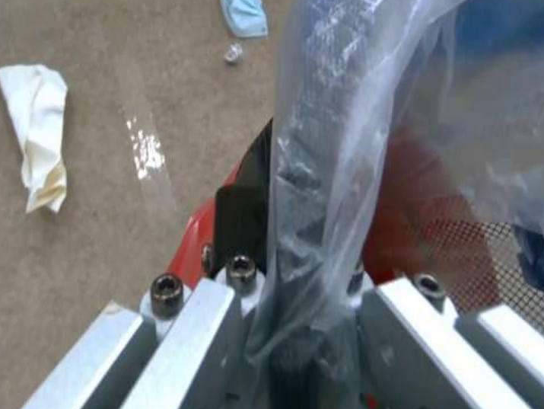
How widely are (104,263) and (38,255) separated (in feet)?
0.28

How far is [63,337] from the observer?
422mm

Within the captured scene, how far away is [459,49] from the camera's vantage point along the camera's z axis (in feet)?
0.46

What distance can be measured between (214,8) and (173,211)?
0.36m

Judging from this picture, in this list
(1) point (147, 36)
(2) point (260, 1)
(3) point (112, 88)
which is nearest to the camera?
(3) point (112, 88)

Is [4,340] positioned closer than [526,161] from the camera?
No

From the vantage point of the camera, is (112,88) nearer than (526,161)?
No

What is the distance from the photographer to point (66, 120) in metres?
0.55

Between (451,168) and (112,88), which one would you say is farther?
(112,88)

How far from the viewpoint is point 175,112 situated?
1.940 feet

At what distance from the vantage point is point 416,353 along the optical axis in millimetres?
76

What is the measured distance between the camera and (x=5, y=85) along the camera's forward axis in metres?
0.51

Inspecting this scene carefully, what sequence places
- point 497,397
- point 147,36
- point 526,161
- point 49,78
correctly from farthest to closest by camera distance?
point 147,36, point 49,78, point 526,161, point 497,397

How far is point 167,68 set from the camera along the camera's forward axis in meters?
0.63

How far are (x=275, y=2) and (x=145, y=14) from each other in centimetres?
26.3

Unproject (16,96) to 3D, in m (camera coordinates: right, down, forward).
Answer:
(-0.370, -0.117, 0.500)

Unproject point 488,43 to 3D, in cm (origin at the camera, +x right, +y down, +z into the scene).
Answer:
(7.8, -4.4, 14.1)

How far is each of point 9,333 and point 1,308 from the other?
27 millimetres

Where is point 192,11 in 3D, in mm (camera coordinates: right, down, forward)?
(-153, -282, 701)

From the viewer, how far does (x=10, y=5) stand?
24.64 inches

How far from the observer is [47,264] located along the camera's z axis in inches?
17.80

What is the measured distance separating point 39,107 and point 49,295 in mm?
208

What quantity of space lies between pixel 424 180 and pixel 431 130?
0.02 meters
